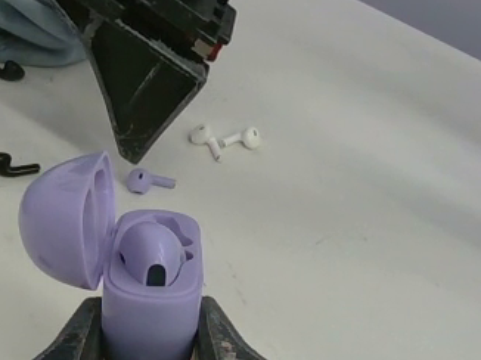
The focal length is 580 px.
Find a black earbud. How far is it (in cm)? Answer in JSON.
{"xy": [0, 161], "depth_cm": 35.1}
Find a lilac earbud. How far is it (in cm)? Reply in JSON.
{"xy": [139, 183], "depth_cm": 37.3}
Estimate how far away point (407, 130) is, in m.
0.492
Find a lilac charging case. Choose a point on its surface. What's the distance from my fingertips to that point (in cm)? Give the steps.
Where the fingertips would meet: pixel (150, 309), depth ≈ 14.9 cm
Lilac charging case: pixel (145, 257), depth ≈ 11.1 cm
Ahead = object depth − fingertip depth = 11.1 − 14.9 = -3.8 cm
Right of the fingertips ≈ 0.0 cm
Down from the fingertips ≈ -1.5 cm
Total distance = √(ahead² + right² + down²) = √((-3.8)² + 0.0² + (-1.5)²) = 4.1 cm
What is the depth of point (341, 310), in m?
0.344
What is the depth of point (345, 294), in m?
0.353
